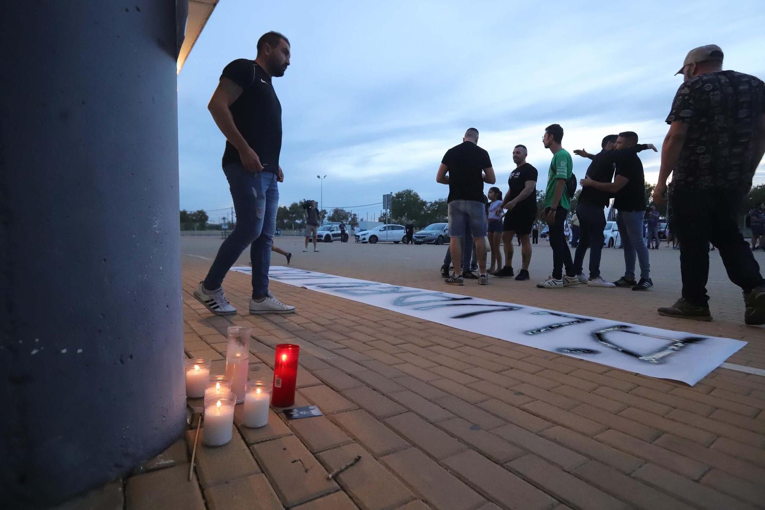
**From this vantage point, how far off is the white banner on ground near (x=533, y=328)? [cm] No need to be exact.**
345 centimetres

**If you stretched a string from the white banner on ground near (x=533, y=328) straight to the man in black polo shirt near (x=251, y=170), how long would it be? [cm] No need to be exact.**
207 centimetres

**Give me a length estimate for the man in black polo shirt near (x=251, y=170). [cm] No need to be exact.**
178 centimetres

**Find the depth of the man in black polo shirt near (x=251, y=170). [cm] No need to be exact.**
323 centimetres

